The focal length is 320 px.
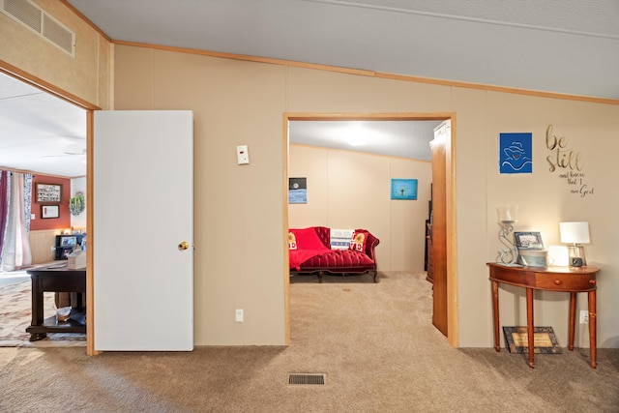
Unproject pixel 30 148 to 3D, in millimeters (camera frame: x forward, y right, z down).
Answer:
(5094, -4483, -932)

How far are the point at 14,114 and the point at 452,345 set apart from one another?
5095 mm

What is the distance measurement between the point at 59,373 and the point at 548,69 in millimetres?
4221

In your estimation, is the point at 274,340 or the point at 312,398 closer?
the point at 312,398

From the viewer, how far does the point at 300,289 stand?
4.78 meters

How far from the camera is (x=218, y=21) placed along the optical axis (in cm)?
224

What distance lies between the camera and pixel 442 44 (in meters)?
2.18

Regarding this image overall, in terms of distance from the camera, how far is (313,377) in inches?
89.8

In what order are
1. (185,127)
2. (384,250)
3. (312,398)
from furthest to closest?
(384,250), (185,127), (312,398)

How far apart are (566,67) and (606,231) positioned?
1452 millimetres

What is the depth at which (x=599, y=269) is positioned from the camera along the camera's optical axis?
2.51 metres

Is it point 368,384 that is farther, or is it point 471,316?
point 471,316

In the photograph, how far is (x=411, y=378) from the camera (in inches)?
89.3

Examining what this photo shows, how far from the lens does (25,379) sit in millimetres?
2256

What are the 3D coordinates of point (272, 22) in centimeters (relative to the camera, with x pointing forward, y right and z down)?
(217, -25, -126)

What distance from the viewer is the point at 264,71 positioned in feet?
9.12

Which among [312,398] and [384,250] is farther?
[384,250]

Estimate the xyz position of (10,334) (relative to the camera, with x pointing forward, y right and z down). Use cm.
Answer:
(306, -289, 123)

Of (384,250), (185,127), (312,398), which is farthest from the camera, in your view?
(384,250)

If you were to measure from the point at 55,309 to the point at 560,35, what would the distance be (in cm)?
556

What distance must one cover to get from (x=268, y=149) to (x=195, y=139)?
2.10ft

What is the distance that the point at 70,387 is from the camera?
2.15 meters

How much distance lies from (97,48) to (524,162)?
3.70 m
